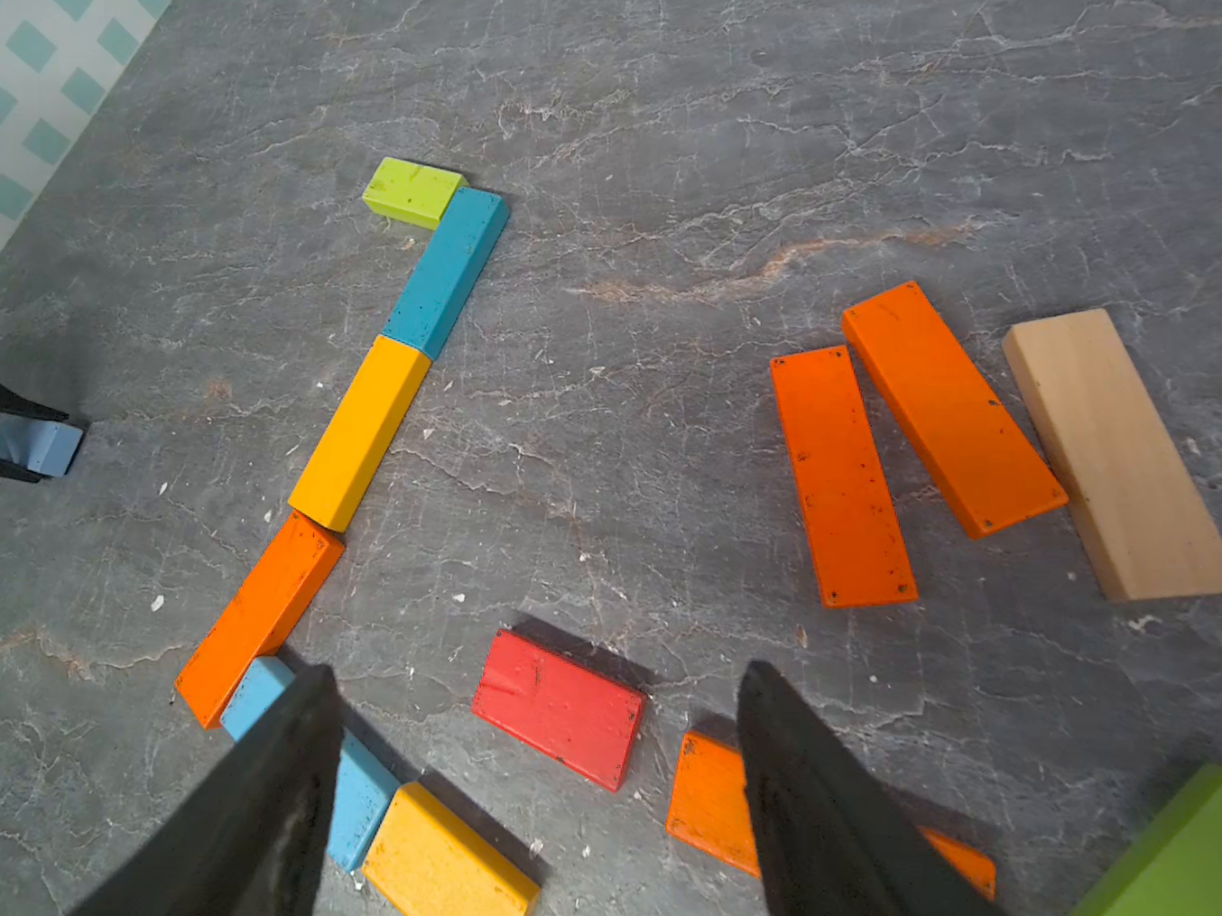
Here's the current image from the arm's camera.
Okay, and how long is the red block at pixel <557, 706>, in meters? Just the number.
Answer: 0.060
